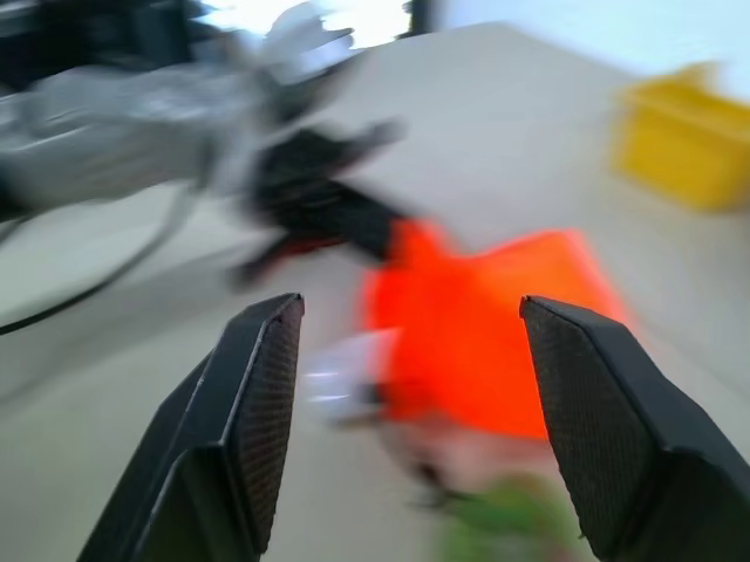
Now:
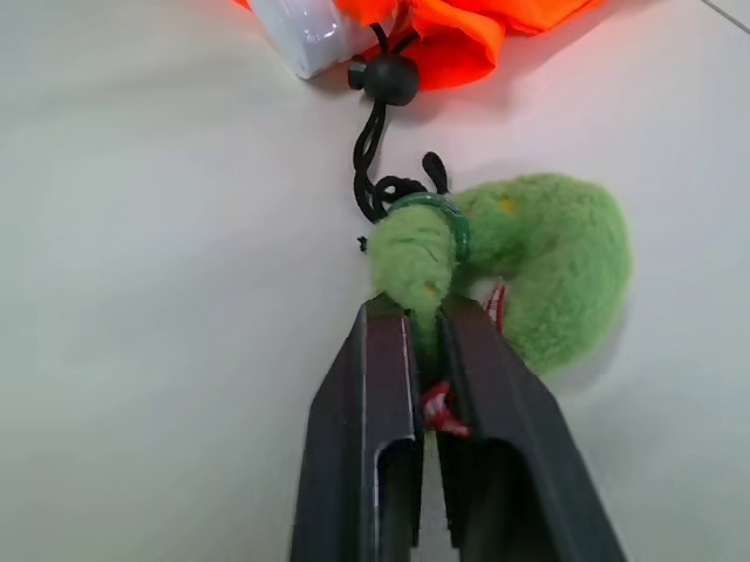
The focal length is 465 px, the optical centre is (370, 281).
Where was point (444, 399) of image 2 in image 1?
out of view
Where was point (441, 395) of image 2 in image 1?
out of view
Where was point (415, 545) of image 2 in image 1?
on the gripper
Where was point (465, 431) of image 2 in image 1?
out of view
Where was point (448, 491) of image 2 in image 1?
on the gripper
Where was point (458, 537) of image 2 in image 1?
on the gripper
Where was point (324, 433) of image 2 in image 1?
on the gripper
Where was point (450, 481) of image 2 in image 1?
on the gripper
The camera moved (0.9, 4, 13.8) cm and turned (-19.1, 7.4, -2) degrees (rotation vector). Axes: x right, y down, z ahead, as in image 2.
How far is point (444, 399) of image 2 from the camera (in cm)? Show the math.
Same point in image 1: out of view, so can't triangulate
Depth ≈ 6.7 cm
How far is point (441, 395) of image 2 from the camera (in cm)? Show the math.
Same point in image 1: out of view, so can't triangulate
Depth ≈ 6.8 cm
